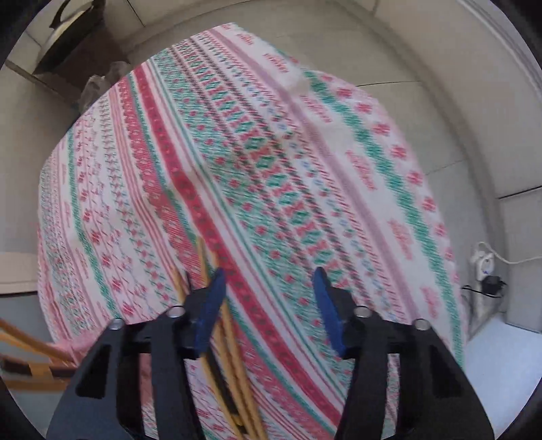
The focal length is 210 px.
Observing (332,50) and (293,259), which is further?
(332,50)

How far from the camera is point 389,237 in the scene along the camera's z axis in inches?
6.12

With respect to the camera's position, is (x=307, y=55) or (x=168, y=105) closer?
(x=168, y=105)

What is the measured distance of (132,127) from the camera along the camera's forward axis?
0.18 m

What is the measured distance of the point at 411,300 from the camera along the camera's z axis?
0.15 metres

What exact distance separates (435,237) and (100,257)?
0.34 metres

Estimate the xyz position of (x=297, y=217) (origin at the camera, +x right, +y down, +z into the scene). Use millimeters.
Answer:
(21, -3, 162)

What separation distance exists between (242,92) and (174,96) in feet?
0.25

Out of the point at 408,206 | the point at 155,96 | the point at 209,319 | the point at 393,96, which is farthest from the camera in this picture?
the point at 393,96

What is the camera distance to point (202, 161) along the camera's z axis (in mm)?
164

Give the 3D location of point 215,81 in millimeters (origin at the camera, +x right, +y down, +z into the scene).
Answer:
(-57, -144, 175)

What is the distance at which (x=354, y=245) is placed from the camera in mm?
157

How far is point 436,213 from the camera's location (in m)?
0.15

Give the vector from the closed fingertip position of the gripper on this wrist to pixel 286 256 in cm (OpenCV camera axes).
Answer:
(1.2, -0.8, 2.9)

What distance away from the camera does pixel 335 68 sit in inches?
18.20

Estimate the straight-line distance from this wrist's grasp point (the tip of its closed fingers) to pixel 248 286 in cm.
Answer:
3.7

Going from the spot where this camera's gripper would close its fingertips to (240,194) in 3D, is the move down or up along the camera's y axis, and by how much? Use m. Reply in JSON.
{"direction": "up", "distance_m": 0.056}

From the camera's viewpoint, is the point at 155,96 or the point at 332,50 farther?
the point at 332,50

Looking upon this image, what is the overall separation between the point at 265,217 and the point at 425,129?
57.1 centimetres

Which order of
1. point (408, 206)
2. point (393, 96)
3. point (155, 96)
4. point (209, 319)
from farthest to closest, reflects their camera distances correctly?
1. point (393, 96)
2. point (155, 96)
3. point (408, 206)
4. point (209, 319)

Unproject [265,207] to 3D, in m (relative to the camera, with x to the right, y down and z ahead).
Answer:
(-0.005, -0.011, 0.164)

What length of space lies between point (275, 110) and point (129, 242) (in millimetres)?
182

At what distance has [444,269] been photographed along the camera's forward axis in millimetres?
144

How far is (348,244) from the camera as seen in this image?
0.16 metres

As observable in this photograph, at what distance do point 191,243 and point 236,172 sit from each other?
6.9 cm

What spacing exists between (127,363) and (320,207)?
15.9cm

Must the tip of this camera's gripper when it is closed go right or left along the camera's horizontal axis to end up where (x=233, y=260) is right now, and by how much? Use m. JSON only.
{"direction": "left", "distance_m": 0.030}
